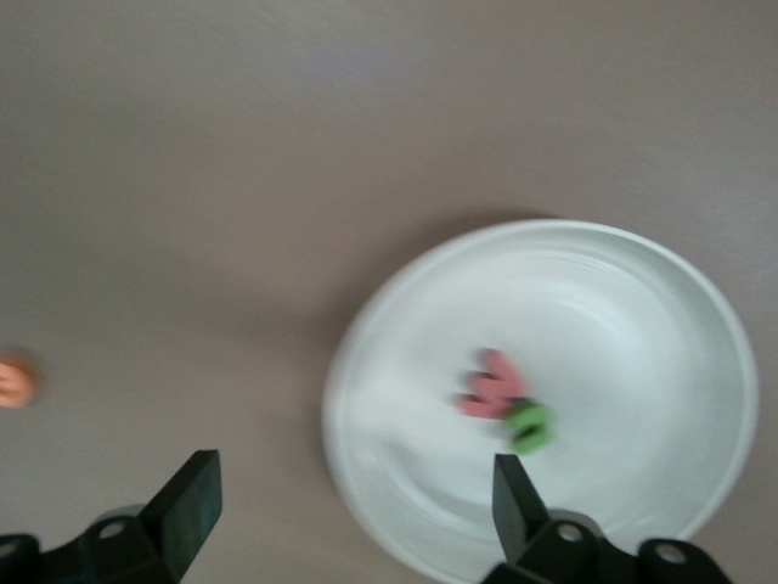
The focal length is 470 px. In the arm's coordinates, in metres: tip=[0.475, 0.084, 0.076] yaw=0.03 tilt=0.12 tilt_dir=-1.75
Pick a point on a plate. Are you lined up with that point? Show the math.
Plate: pixel (631, 318)
Spot straight below the gripper: (372, 381)
Gap right in the image: about 0.124 m
Gap up in the image: about 0.031 m
Image right, in the arm's axes = (cos(yaw), sin(yaw)) = (cos(0.03), sin(0.03)) = (1.000, 0.030)
Image up, in the arm's axes = (-sin(yaw), cos(yaw)) = (-0.030, 1.000)
Move = gap right * image right + gap up * image up = 0.124 * (1.000, 0.030) + 0.031 * (-0.030, 1.000) = (0.123, 0.035) m
New position = tip + move = (0.475, 0.084) + (0.123, 0.035) = (0.598, 0.119) m
Length of the move = sqrt(0.123^2 + 0.035^2) = 0.128 m
Lined up (within 0.02 m)? 0.128 >= 0.02, so no
